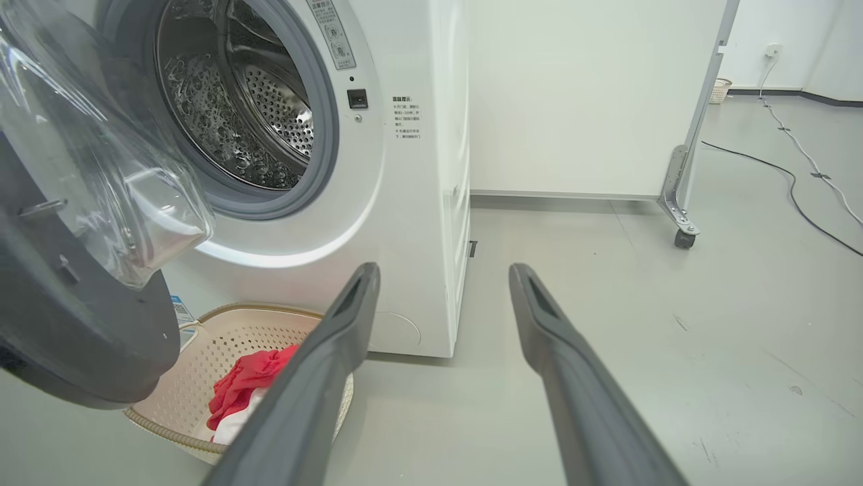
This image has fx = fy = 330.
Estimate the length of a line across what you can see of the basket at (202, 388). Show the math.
Actual size ≈ 23.4 cm
Edges: (166, 439), (263, 306)
Apparent size = √((263 - 166)² + (439 - 306)²) = 165 px
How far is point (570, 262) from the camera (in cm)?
85.7
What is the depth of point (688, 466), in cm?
43.7
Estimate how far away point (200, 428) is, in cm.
52.4
